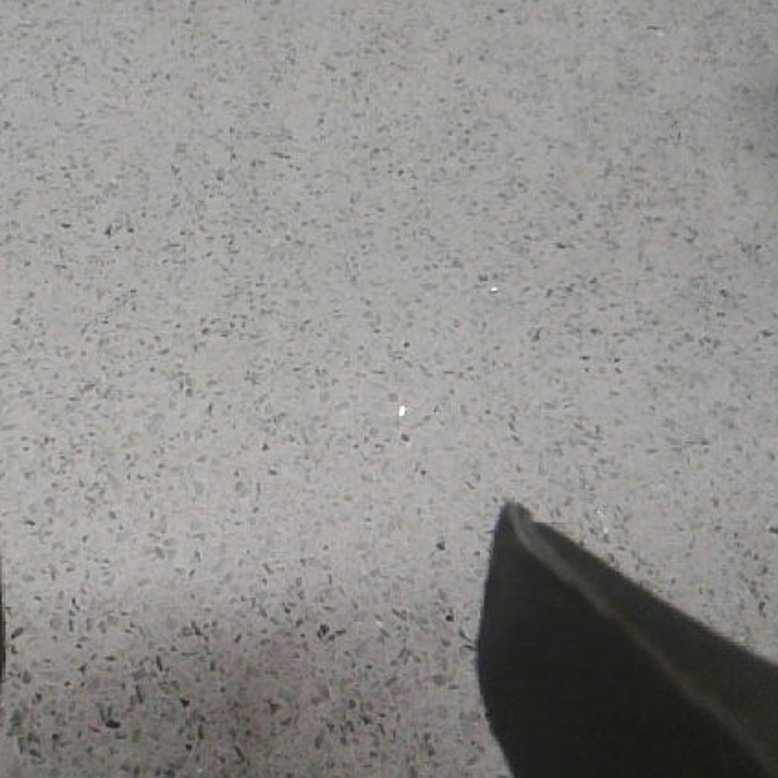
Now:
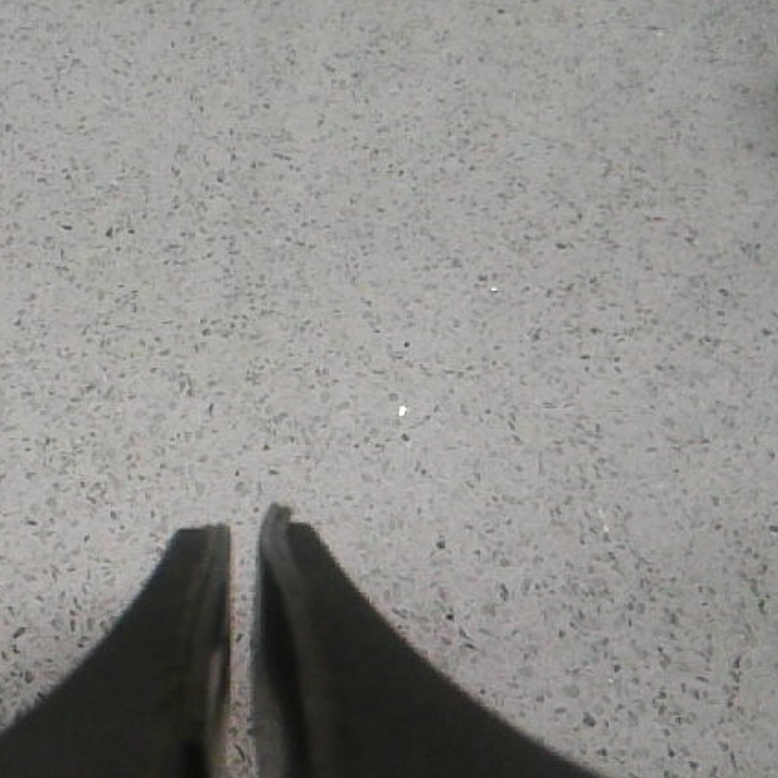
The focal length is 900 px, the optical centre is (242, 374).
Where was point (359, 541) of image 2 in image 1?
[359, 542]
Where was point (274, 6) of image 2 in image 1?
[274, 4]
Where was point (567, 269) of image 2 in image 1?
[567, 269]
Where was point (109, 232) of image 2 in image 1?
[108, 231]
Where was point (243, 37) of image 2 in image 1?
[243, 35]
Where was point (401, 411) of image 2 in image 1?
[401, 411]
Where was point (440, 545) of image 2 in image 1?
[440, 546]
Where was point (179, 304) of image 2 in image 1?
[178, 303]
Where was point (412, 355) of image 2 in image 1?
[413, 356]
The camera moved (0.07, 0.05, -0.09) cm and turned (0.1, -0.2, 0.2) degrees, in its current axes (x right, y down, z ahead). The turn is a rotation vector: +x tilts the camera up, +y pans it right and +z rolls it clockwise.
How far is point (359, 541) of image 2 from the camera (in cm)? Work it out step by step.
Same point in image 1: (359, 542)
Lens distortion: small
With the camera's turn undone = (359, 542) rotated by (-0.1, 0.2, -0.2) degrees = (363, 543)
Parallax in x = 363 − 359 = 4 px, too small to triangulate
Depth ≈ 24.6 cm
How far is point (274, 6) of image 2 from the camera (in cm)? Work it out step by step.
Same point in image 1: (274, 4)
Lens distortion: small
With the camera's turn undone = (274, 4) rotated by (-0.1, 0.2, -0.2) degrees = (276, 6)
Parallax in x = 276 − 274 = 2 px, too small to triangulate
Depth ≈ 35.6 cm
